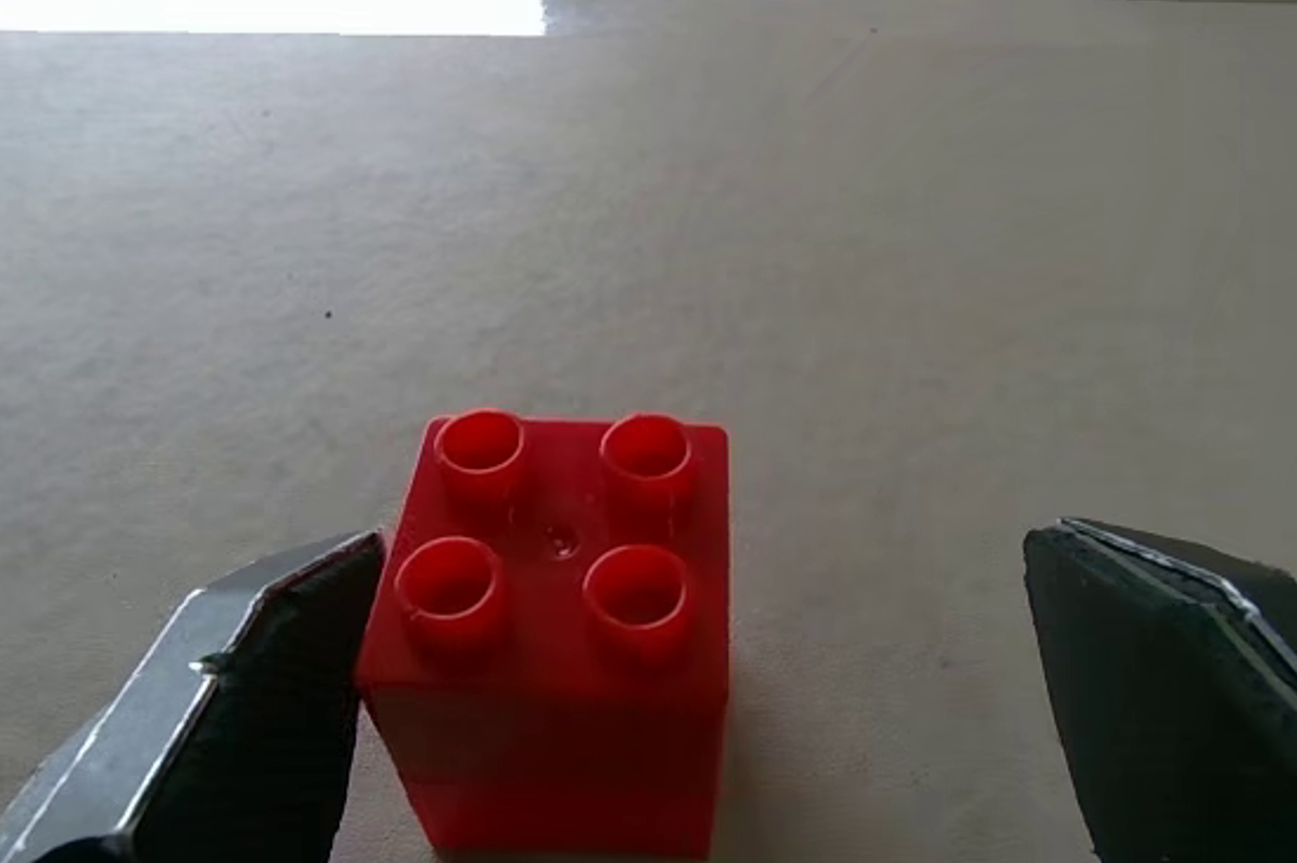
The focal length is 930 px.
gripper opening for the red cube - 0.032 m
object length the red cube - 0.047 m
